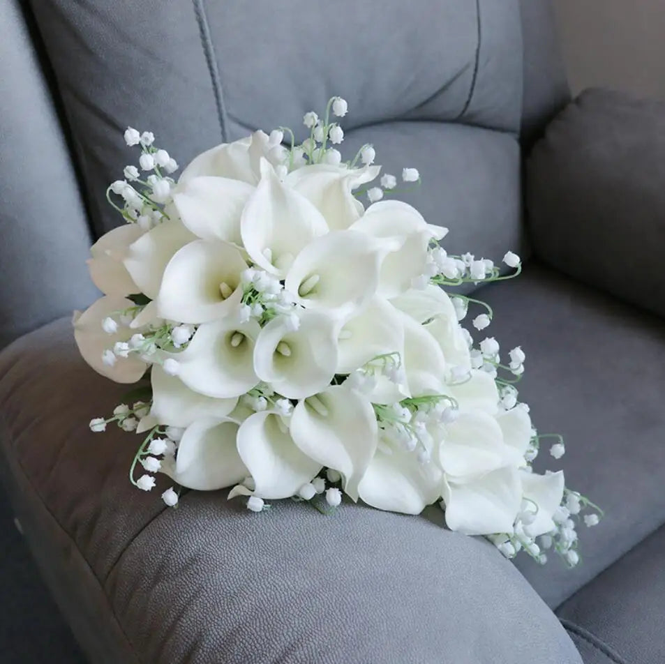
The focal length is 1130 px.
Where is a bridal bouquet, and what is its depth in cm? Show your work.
Position in the image: (312, 344)
Edges: (107, 197), (593, 524)
Size in pixels = √((593 - 107)² + (524 - 197)²) = 586 px
True size ≈ 38.0 cm
Distance from the camera = focal length · true size / size in pixels = 1130 · 38.0 / 586 = 73.3 cm
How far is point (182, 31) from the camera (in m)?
0.91
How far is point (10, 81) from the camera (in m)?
0.90
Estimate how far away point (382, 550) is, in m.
0.73
